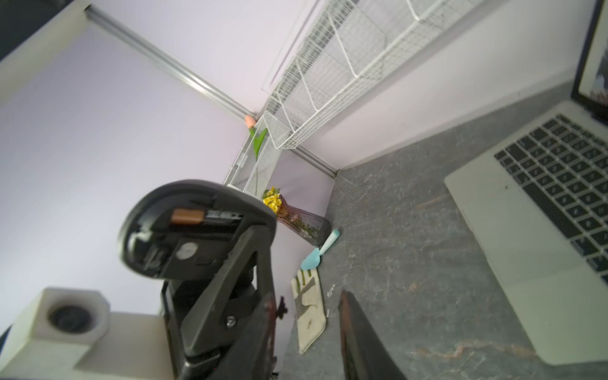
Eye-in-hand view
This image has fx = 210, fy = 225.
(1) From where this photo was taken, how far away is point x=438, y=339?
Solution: 0.355 m
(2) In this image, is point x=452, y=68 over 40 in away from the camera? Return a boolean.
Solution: false
